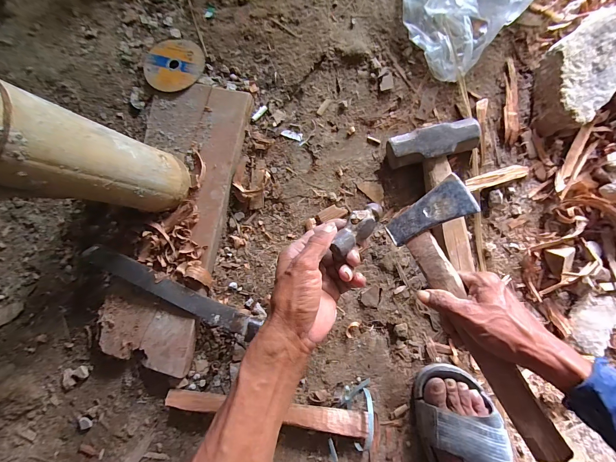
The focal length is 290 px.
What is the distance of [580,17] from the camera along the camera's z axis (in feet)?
1.371

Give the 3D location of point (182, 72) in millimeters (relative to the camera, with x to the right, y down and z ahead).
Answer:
(-193, -243, 441)

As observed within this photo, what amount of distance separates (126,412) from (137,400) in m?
0.027

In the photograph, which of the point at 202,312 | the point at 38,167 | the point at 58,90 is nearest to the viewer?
the point at 38,167

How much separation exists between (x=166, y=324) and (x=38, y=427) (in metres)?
0.315

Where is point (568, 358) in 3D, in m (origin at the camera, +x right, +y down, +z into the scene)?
(0.235, 0.115, 0.259)

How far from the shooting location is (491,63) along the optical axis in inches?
17.16

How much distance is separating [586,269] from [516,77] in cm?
29.5

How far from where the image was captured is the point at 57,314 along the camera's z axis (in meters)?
0.470

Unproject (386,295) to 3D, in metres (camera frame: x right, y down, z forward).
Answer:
(0.117, 0.096, 0.427)

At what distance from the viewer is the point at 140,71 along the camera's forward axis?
457 mm

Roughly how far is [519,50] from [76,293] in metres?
0.792

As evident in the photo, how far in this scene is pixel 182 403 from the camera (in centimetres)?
40.7

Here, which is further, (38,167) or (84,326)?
(84,326)

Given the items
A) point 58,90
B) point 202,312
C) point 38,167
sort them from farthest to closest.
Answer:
point 58,90, point 202,312, point 38,167

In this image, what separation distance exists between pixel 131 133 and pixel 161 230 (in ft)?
0.550

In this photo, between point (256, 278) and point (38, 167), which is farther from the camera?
point (256, 278)

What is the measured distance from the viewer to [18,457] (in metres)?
0.483

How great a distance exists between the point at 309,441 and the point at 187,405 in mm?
182

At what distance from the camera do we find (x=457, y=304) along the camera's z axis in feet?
1.024

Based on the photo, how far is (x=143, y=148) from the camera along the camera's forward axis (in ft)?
1.138

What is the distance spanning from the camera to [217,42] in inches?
17.87

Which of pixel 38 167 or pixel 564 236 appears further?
pixel 564 236
